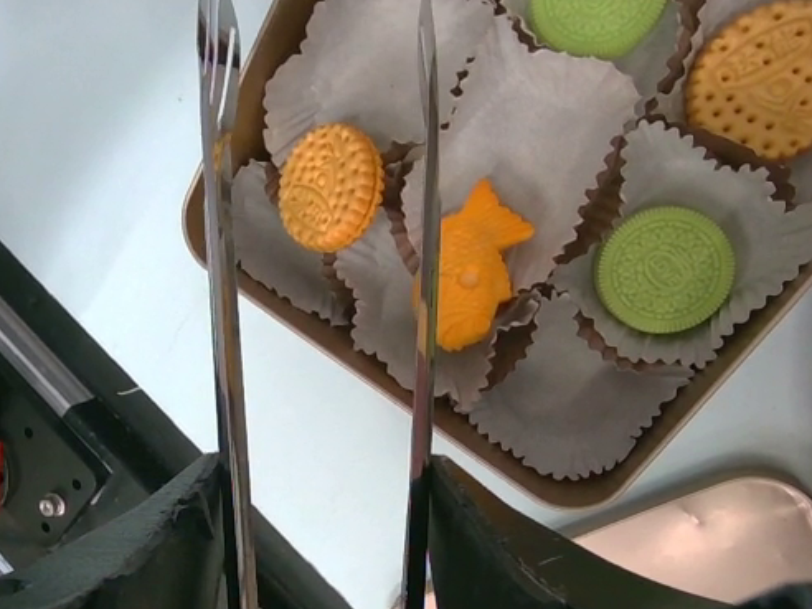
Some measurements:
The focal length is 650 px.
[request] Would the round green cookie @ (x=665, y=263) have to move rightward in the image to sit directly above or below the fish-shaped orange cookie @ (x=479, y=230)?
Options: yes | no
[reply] no
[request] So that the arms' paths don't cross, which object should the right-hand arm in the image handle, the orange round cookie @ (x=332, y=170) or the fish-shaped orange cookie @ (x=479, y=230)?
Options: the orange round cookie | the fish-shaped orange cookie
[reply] the fish-shaped orange cookie
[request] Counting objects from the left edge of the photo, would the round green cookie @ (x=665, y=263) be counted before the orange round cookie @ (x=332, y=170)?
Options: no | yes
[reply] no
